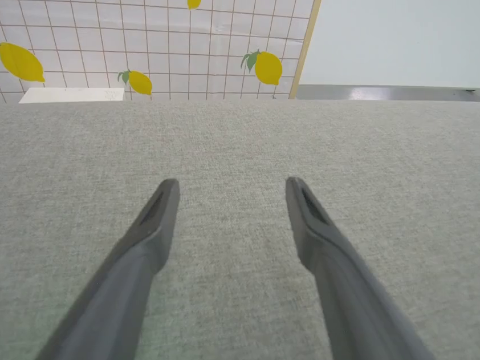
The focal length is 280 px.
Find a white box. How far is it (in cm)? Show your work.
Position in the image: (72, 94)
Edge pixels: (23, 95), (124, 93)
Span in the image = sqrt((124 - 23)^2 + (95 - 93)^2) = 101 px
True span: about 22.9 cm
Depth = focal length * true span / span in the image = 280 * 22.9 / 101 = 63.5 cm
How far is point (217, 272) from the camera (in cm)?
11.7
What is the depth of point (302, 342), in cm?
9.8
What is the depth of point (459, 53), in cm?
107.5
